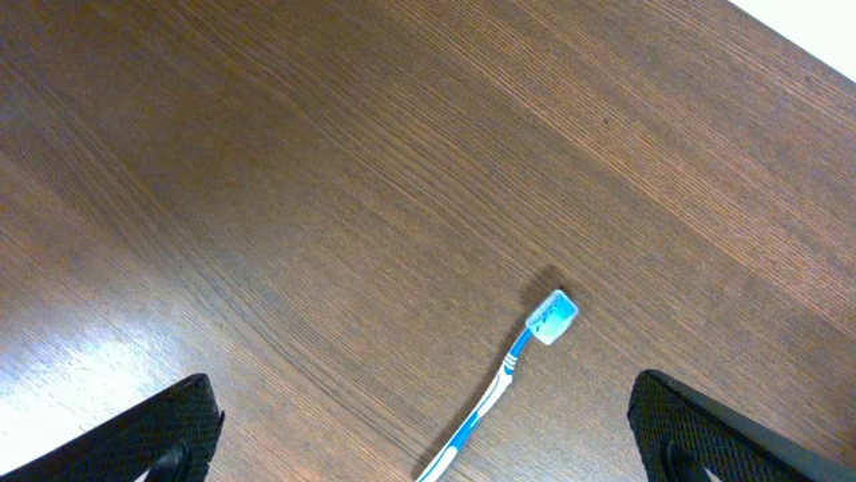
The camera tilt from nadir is 5 degrees.
